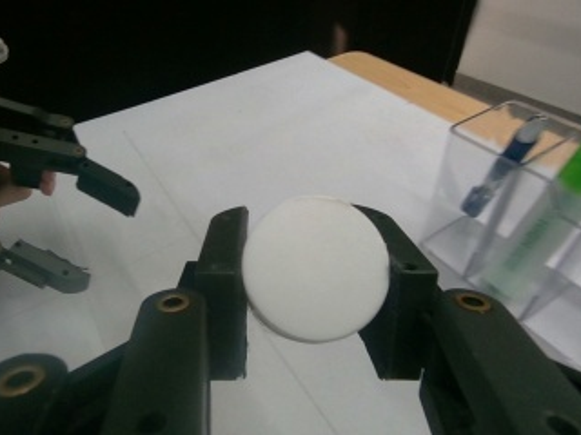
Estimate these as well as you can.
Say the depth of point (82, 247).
31.1cm from the camera.

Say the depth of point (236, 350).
7.6cm from the camera.

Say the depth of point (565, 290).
22.2cm from the camera.

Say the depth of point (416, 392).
22.7cm from the camera.

